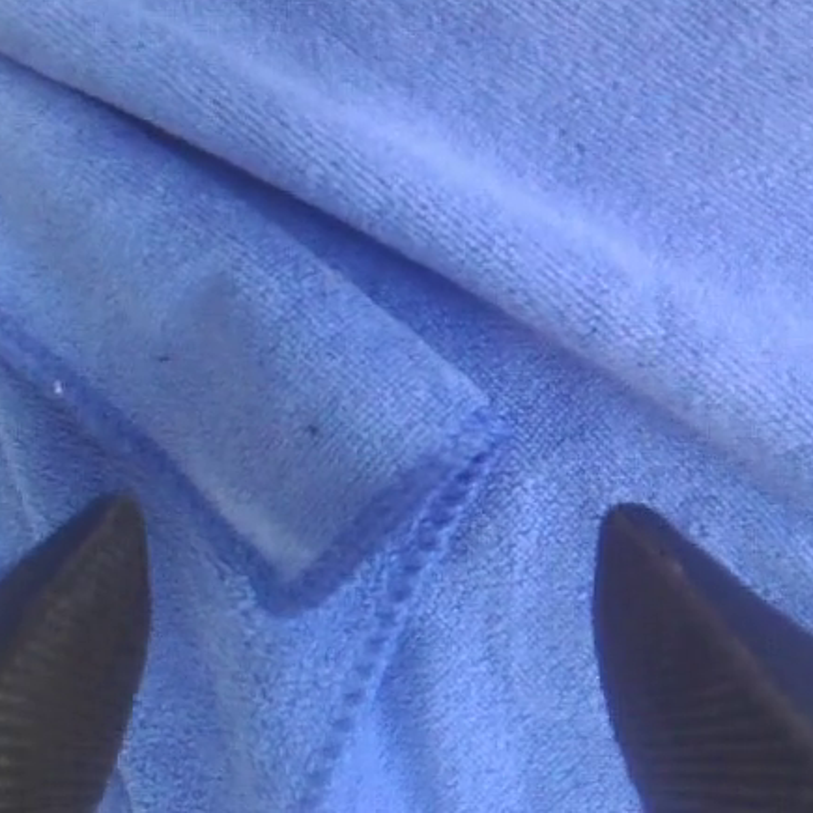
### how far the blue cloth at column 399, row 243 from gripper fingers
No need to be exact. Write numbers in words.
Five centimetres

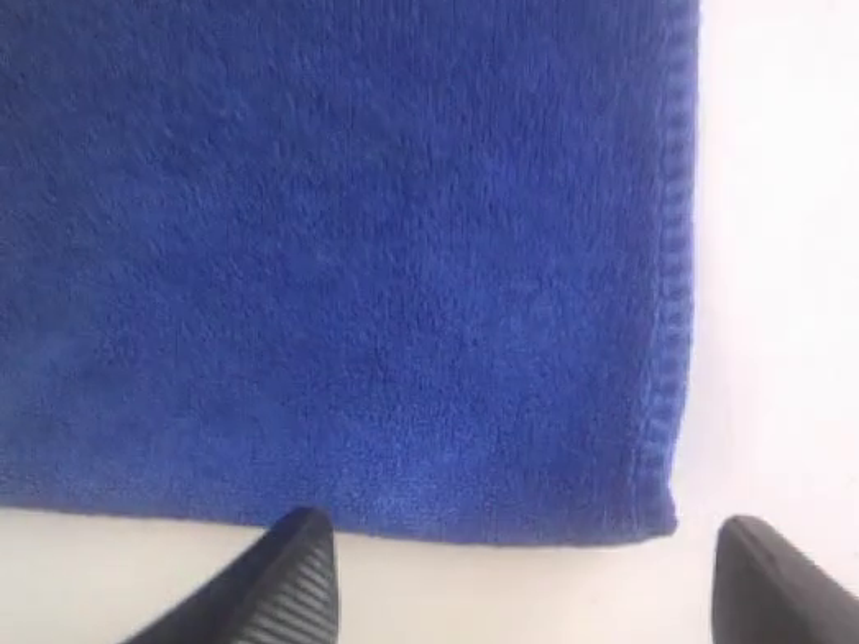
### how far the blue cloth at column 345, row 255 from gripper fingers
No need to be exact. Write numbers in words.
Seven centimetres

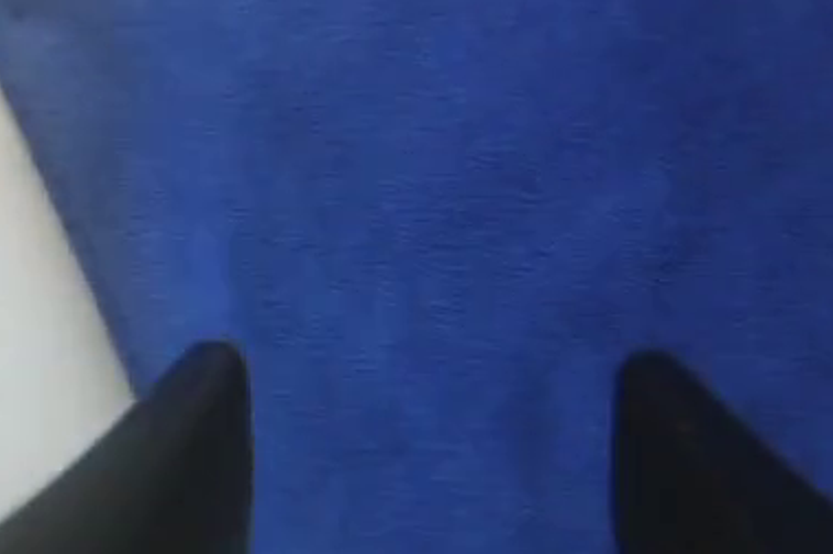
### how far the blue cloth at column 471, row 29 from gripper fingers
No need to be exact. Write numbers in words.
Eight centimetres

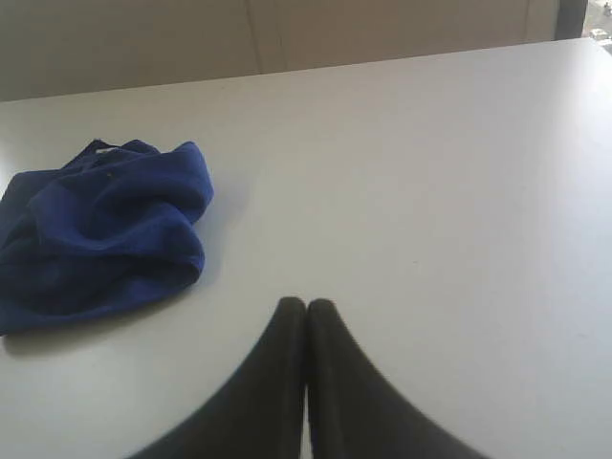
### how far the blue cloth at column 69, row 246 from gripper fingers
No need to be exact. Write numbers in words.
Twenty-eight centimetres

